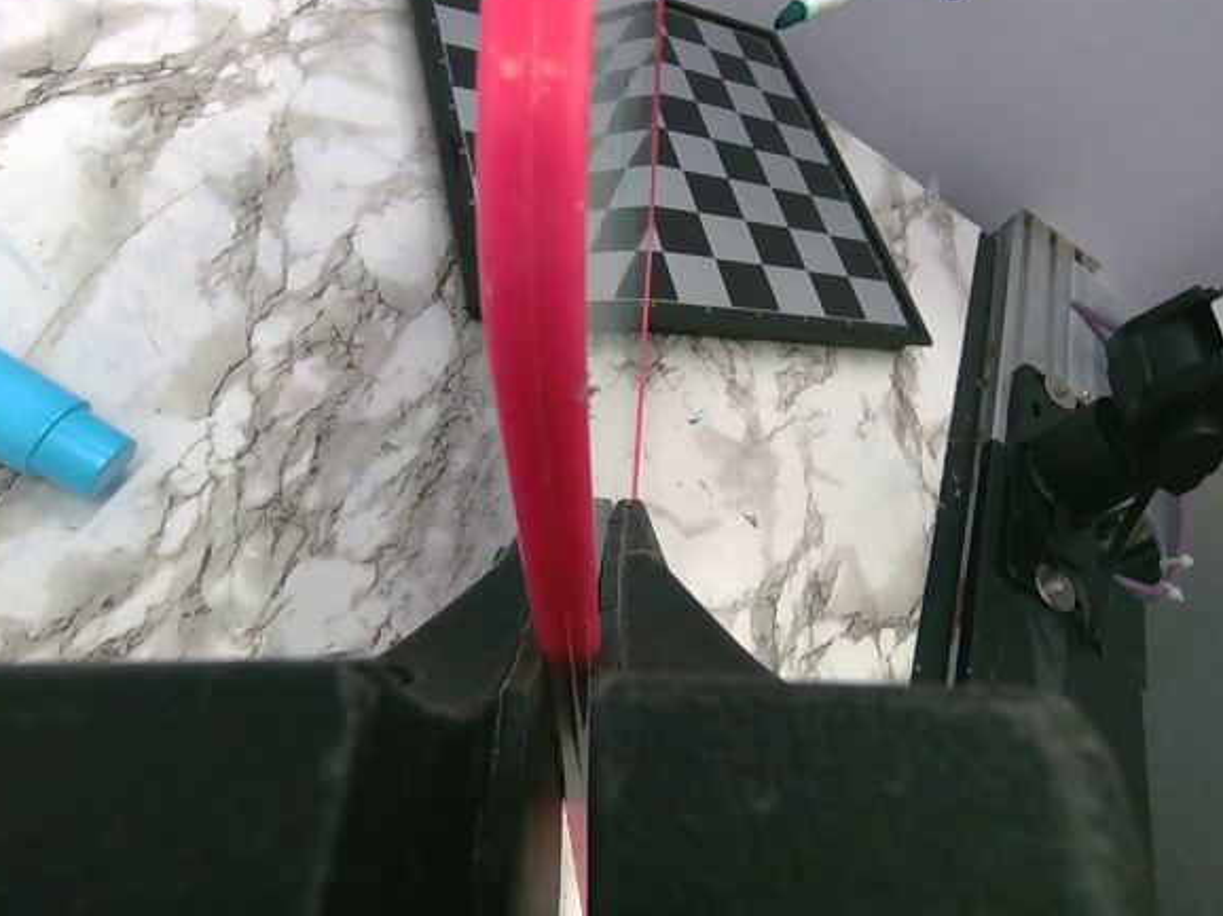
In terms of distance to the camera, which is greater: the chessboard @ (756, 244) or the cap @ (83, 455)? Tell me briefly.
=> The chessboard is deeper.
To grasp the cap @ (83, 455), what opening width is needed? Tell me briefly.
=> Something like 2.8 cm.
